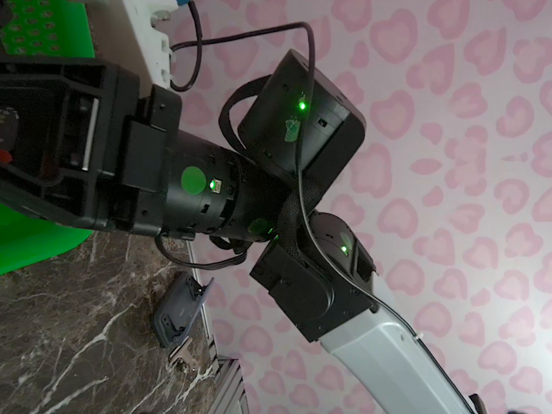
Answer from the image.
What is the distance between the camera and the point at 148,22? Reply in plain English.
The distance between the lens and the point at 148,22 is 19.3 cm.

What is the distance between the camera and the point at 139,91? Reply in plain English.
The distance between the lens and the point at 139,91 is 18.9 cm.

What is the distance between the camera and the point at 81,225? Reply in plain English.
The distance between the lens and the point at 81,225 is 16.8 cm.

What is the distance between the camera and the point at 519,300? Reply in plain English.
The distance between the lens and the point at 519,300 is 58.6 cm.

